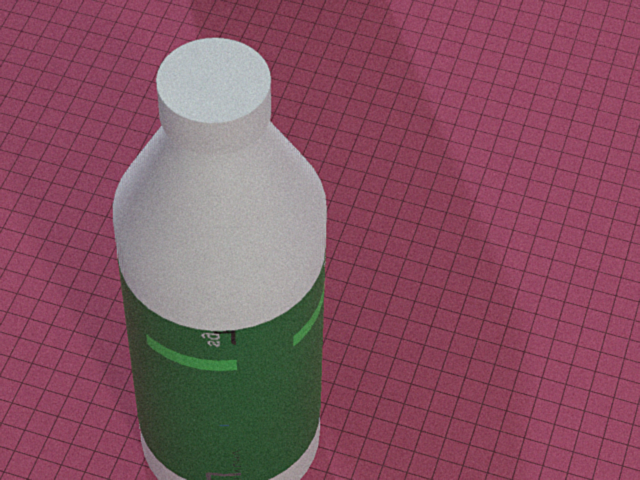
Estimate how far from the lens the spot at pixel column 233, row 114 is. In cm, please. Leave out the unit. 45.4
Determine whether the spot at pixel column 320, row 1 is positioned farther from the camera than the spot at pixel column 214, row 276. Yes
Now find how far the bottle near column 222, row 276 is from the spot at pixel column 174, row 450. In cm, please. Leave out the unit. 10.1
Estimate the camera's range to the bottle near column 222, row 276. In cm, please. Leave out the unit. 48.4
